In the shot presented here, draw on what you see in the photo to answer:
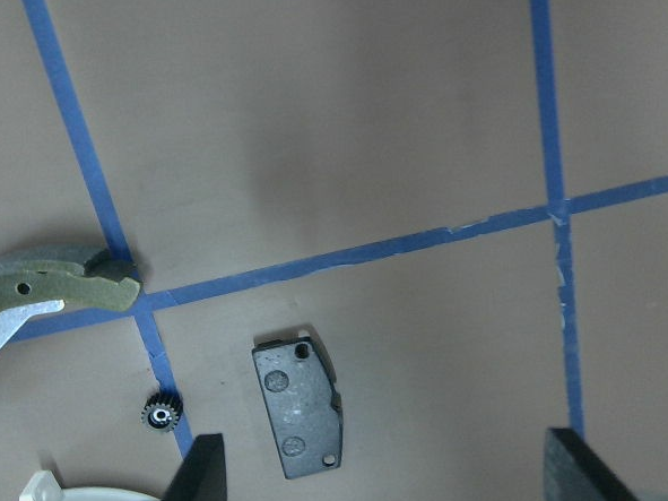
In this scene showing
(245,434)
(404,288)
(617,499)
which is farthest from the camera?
(245,434)

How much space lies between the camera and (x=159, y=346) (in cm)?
31.5

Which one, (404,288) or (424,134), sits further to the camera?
(404,288)

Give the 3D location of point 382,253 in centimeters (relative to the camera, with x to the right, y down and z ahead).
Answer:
(2.9, 0.2, 30.7)

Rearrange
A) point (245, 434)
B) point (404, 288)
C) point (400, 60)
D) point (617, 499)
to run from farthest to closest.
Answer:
point (245, 434) > point (404, 288) > point (400, 60) > point (617, 499)

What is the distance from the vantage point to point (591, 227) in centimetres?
31.3

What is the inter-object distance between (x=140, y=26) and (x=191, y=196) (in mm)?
89

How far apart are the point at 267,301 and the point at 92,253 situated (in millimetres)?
99

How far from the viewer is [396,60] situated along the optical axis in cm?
27.9

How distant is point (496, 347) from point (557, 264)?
6.4 cm

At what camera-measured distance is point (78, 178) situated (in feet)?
0.936

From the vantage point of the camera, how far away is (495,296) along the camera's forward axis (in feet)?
1.051

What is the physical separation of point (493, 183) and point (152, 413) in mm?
244

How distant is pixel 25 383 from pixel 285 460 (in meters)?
0.165

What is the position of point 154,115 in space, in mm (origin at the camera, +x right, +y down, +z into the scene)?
(-95, -71, 279)

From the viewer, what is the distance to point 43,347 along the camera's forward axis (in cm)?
31.1

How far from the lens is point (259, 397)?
329mm

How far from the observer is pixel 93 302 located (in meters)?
0.280

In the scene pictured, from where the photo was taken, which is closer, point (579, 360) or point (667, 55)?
point (667, 55)

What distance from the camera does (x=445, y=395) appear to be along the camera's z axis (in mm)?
337

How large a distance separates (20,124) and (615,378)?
0.387 metres

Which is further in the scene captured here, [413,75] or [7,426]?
[7,426]

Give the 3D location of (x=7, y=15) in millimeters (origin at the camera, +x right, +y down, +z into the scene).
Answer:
(-163, -117, 261)
